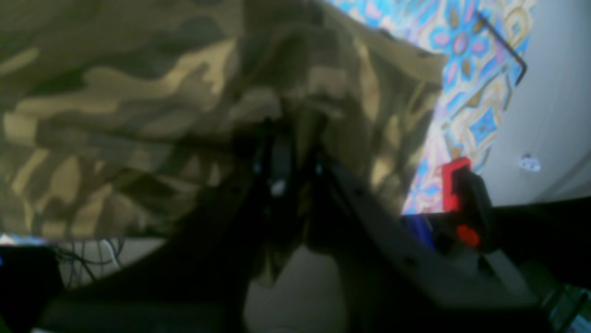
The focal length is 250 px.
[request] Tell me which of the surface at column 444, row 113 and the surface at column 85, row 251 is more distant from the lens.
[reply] the surface at column 444, row 113
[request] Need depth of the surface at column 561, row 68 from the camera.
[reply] 0.264 m
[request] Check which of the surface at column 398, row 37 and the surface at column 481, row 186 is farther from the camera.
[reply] the surface at column 481, row 186
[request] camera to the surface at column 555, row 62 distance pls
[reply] 0.257 m
